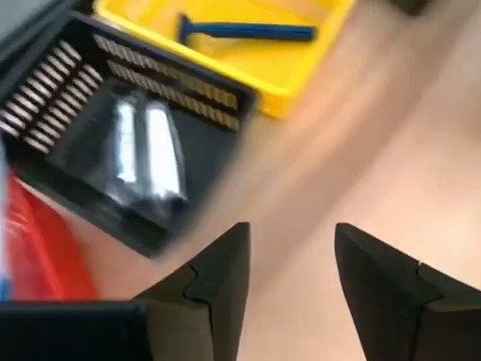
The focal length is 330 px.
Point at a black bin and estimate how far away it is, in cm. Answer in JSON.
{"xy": [49, 101], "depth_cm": 23.0}
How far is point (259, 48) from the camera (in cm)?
26.2
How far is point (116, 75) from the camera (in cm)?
25.6
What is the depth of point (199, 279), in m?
0.068
